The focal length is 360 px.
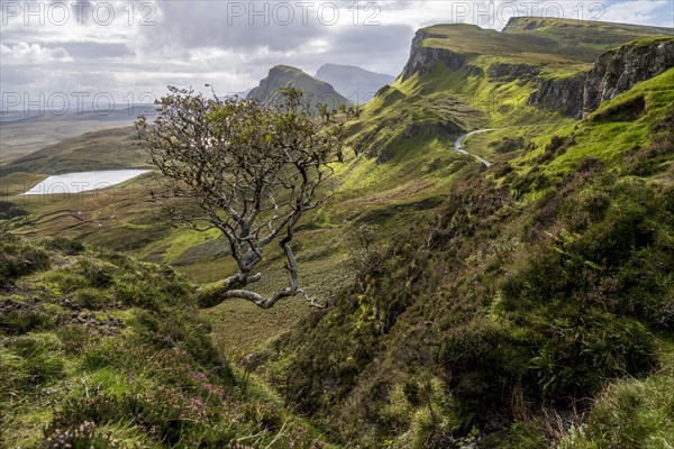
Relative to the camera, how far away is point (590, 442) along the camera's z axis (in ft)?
16.2

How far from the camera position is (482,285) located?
12.4m

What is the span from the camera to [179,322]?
447 inches

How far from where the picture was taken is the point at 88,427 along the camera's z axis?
12.2 ft

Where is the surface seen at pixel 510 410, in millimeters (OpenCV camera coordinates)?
(3852, 4127, 7969)

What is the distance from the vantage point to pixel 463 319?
11.6 metres

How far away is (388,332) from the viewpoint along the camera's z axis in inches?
836

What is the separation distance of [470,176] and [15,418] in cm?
2990

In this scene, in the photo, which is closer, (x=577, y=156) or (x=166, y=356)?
(x=166, y=356)

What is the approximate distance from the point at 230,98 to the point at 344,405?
1502 cm

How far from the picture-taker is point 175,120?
16.0 metres

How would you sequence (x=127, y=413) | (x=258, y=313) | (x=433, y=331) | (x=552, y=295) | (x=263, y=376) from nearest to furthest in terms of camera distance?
(x=127, y=413) → (x=552, y=295) → (x=433, y=331) → (x=263, y=376) → (x=258, y=313)

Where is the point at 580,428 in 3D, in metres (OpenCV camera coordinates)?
(3.63, 3.04, 5.35)

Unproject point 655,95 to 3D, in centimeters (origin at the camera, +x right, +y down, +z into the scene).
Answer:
(1595, -644, 1798)

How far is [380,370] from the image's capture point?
52.2 ft

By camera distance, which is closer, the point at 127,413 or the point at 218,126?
the point at 127,413

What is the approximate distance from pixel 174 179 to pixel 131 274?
4845 mm

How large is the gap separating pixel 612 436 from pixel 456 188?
23888 mm

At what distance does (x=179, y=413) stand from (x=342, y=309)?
90.1 ft

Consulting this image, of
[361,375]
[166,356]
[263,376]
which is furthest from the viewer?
[263,376]

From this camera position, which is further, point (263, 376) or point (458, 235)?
point (263, 376)

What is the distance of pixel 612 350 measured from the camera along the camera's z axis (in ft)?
24.7

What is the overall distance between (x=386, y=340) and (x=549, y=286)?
38.2 ft
